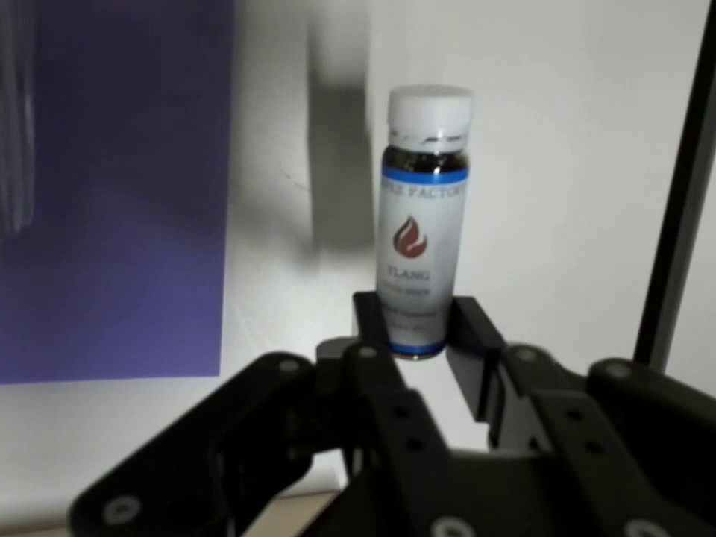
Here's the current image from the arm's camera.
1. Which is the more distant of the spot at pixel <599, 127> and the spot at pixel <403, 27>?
The spot at pixel <599, 127>
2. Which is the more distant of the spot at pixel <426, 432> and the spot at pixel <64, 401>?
The spot at pixel <64, 401>
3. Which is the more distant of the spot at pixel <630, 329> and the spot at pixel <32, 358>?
The spot at pixel <630, 329>
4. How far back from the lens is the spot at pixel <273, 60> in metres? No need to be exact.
Around 0.19 m
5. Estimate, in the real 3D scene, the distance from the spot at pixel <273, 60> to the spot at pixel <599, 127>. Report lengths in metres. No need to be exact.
Around 0.14 m
